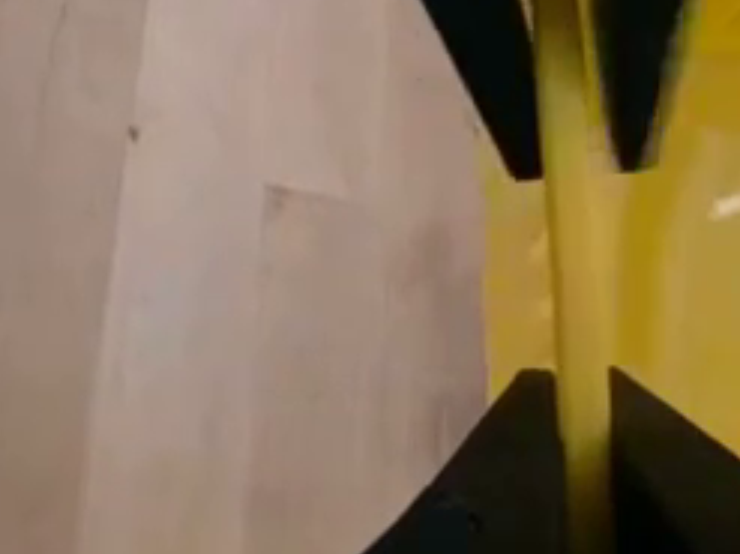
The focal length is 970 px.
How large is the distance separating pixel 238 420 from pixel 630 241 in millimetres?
163

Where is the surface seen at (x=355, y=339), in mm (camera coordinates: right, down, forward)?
(-4, 21, 325)

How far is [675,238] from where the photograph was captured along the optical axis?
0.168 meters

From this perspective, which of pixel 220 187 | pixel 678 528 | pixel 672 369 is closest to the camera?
pixel 678 528

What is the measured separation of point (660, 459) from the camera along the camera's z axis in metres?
0.078

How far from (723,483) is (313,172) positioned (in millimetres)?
279

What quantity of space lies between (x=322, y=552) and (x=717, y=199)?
0.173 meters

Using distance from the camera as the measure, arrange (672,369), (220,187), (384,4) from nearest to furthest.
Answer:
(672,369)
(220,187)
(384,4)

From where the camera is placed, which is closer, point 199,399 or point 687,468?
point 687,468

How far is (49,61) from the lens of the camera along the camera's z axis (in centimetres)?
31.1

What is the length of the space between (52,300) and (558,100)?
220mm

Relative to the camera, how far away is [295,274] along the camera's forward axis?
324mm

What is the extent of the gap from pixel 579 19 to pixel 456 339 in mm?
253

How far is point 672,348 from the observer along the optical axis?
163mm

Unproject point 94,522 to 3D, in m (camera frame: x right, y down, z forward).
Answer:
(-0.072, 0.065, 0.268)

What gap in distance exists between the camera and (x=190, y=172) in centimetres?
32.0

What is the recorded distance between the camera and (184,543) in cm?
27.6

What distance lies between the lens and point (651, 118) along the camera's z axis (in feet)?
0.313

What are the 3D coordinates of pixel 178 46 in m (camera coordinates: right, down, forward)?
(-0.064, -0.079, 0.336)

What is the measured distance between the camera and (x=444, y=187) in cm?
36.8

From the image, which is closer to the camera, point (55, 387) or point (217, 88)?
point (55, 387)

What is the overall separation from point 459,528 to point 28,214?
24.8 centimetres

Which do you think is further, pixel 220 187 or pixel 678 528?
pixel 220 187
